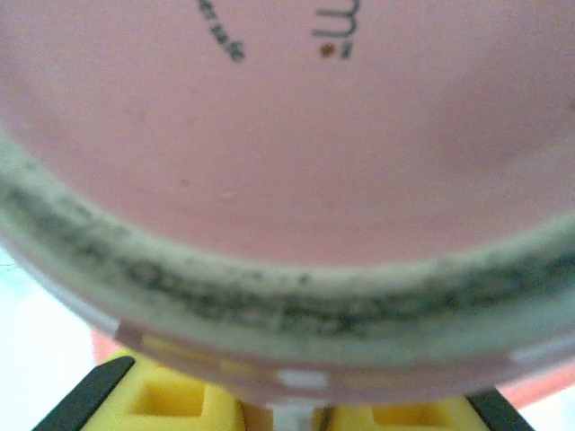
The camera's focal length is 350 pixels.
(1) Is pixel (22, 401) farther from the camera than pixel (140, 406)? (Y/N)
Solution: Y
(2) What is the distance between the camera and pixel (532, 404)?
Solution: I'd say 274 mm.
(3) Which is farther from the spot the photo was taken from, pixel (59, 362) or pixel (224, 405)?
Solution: The more distant is pixel (59, 362).
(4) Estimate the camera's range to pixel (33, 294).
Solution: 225 mm from the camera.
